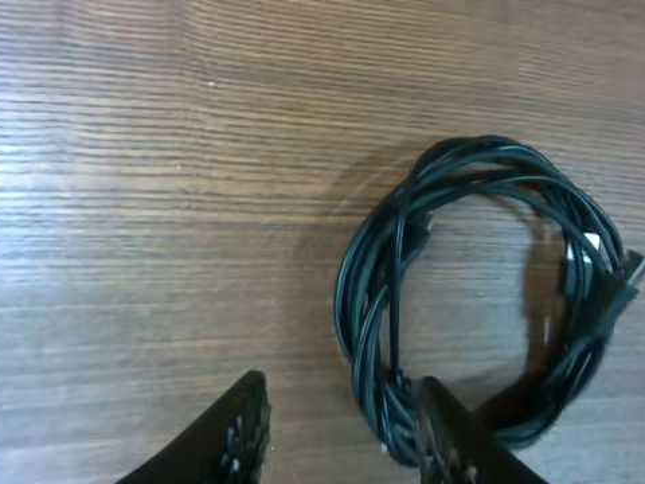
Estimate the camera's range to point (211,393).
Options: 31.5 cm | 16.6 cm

16.6 cm

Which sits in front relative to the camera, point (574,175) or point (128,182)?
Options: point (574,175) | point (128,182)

point (128,182)

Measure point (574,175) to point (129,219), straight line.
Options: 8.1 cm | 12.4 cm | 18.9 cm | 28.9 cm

18.9 cm

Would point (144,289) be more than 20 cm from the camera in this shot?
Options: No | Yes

No

